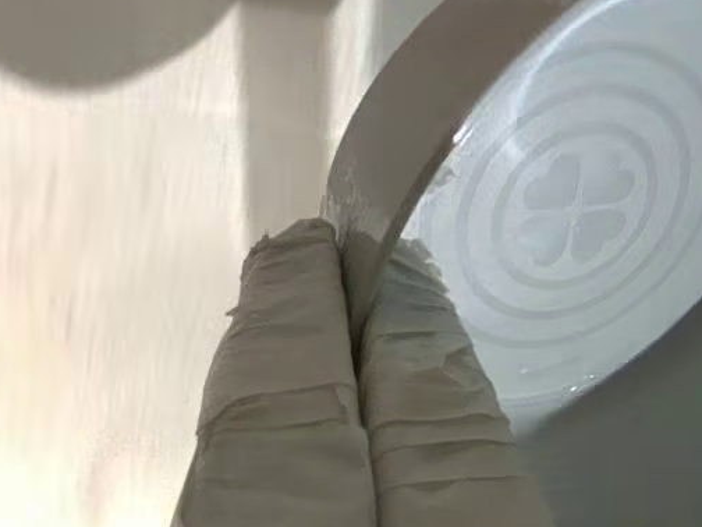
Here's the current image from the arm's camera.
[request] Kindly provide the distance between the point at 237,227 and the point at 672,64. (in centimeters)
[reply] About 18.8 cm.
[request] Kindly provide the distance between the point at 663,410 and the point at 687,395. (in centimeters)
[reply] About 0.6 cm.
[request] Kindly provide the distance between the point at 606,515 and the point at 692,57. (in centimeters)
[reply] About 9.8 cm.
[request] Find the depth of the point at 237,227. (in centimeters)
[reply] Maybe 33.5 cm.
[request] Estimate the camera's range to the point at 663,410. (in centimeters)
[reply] Its depth is about 21.4 cm.
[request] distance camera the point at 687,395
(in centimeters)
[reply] Approximately 21.3 cm.
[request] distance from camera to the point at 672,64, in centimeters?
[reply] Around 17.9 cm.
